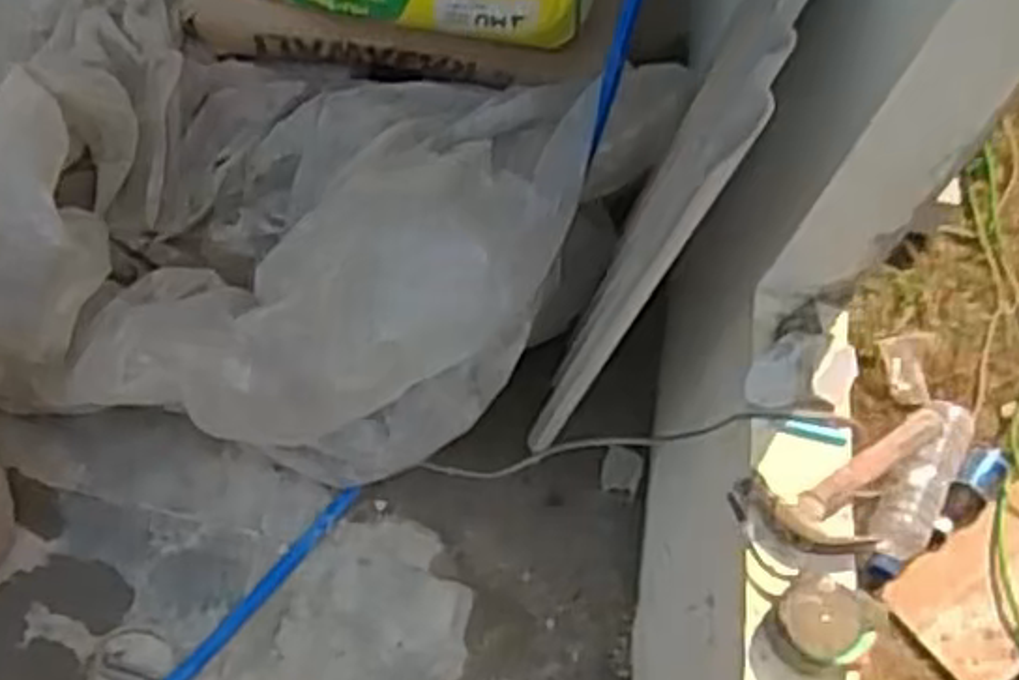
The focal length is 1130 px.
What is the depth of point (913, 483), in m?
1.318
